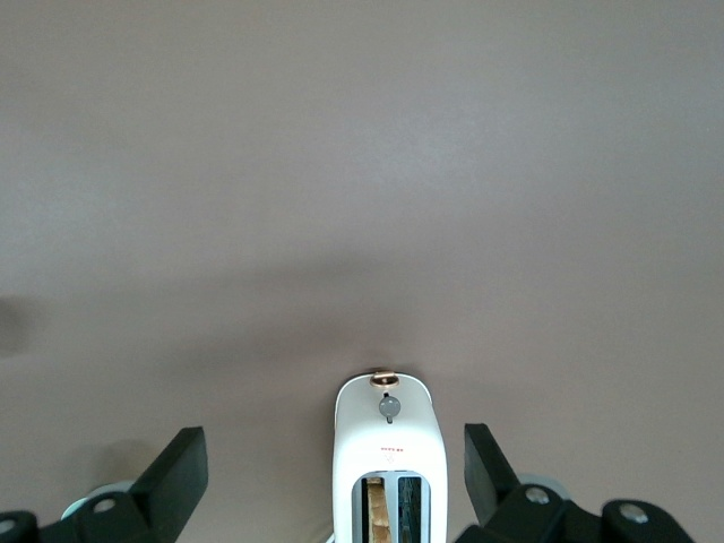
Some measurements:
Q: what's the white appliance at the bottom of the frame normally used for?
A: Toasting bread
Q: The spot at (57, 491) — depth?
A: 26.6 inches.
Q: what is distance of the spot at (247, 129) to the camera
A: 22.6 inches.
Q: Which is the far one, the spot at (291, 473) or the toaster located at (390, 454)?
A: The spot at (291, 473).
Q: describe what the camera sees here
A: A white toaster with something light brown in one slot sits on a plain greyish surface, with black gripper fingers on either side of it.
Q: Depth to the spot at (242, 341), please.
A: 24.6 inches.
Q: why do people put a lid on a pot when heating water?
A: The lid keeps heat in, so the water boils faster.
